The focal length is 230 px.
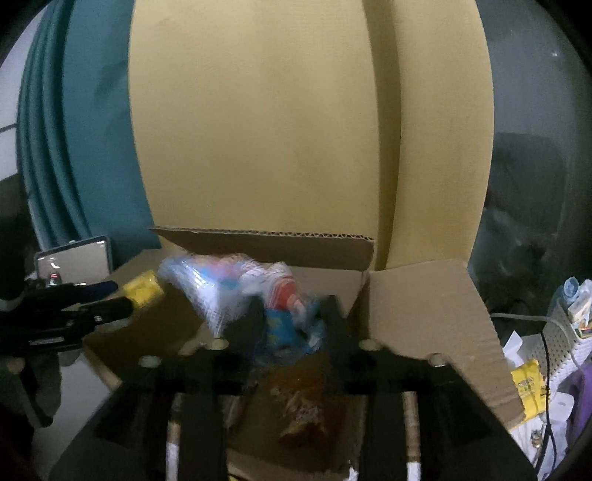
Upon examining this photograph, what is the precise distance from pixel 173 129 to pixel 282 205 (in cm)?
17.7

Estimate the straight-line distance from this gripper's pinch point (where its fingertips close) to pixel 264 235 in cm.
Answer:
8.6

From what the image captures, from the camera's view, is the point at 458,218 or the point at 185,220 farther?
the point at 185,220

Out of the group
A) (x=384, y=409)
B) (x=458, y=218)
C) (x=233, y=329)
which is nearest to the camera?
(x=384, y=409)

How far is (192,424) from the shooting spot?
0.144 feet

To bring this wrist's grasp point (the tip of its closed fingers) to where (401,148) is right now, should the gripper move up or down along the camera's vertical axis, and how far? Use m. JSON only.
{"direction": "up", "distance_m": 0.121}

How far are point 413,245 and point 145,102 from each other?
15.03 inches

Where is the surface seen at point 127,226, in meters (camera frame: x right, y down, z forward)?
(-0.321, -0.031, 0.358)

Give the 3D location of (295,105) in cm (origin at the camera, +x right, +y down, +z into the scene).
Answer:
(0.3, -15.2, 22.2)

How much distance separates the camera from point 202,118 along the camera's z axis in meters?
0.227

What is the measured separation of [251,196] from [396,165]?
171mm

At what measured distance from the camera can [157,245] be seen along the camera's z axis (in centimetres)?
39.5

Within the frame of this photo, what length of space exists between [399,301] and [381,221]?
0.353 ft

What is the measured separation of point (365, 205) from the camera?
266 millimetres

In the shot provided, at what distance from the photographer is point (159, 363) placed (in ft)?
0.230

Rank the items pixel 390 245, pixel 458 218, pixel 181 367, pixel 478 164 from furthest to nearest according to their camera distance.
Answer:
pixel 390 245
pixel 458 218
pixel 478 164
pixel 181 367

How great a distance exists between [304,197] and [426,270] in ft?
0.550

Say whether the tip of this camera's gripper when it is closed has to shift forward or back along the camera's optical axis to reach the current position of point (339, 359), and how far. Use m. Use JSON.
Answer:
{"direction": "back", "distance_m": 0.052}

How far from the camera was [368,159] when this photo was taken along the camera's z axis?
0.786ft

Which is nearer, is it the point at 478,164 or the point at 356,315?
the point at 478,164

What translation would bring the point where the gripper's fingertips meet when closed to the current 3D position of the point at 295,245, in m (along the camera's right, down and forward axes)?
(0.001, -0.034, 0.085)

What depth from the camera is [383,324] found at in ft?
0.591

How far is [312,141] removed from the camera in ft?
0.802

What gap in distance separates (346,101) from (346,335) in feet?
0.767

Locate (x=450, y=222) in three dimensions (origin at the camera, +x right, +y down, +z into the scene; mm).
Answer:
(159, -20, 191)

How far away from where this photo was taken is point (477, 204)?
16.8 centimetres

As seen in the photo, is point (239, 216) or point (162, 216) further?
point (162, 216)
